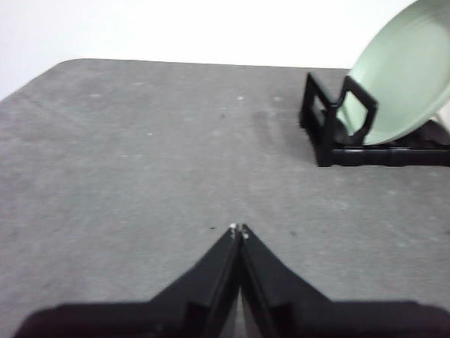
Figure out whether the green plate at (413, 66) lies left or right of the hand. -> right
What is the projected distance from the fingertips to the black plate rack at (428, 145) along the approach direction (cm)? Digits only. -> 29.8
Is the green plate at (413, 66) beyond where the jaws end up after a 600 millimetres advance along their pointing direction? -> no
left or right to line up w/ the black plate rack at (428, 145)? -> right
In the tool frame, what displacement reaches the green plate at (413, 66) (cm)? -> right by 21.4, up by 3.9, forward by 32.5
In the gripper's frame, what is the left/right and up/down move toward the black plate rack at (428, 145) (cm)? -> right by 23.6, down by 5.4
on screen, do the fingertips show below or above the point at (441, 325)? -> above
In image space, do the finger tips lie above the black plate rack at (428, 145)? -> no
